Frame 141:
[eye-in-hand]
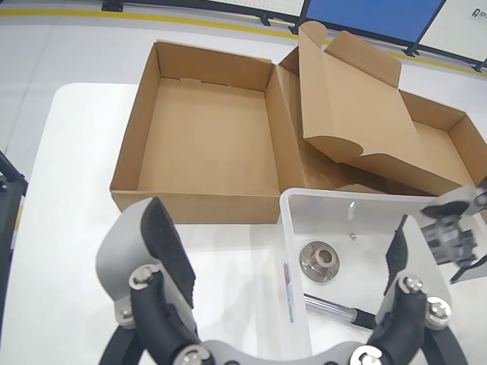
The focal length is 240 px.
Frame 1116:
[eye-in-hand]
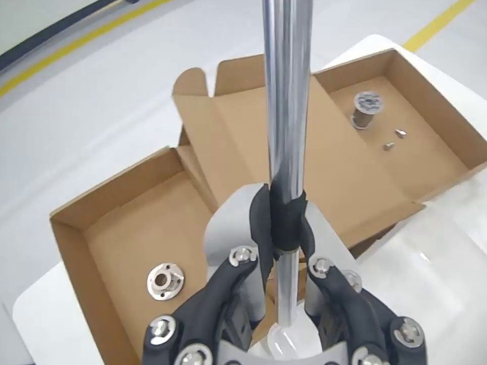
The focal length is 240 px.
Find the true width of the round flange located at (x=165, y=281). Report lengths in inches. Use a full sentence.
The real width of the round flange located at (x=165, y=281) is roughly 2.3 inches.
